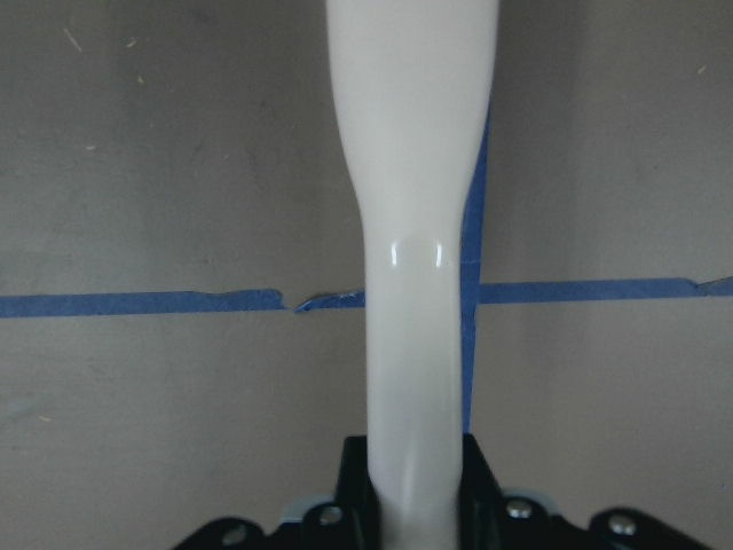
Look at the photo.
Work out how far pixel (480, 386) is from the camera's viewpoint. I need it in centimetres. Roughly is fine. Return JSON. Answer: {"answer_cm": 26}
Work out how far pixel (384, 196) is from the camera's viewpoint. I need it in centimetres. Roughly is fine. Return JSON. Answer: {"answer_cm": 13}
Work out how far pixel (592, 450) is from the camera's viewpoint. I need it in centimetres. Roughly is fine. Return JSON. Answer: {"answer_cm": 27}
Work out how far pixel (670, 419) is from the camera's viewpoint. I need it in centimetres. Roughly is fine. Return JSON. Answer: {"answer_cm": 27}
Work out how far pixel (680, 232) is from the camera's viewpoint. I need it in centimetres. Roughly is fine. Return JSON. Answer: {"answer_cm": 24}
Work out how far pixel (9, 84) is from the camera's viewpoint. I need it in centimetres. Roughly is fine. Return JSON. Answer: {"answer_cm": 20}
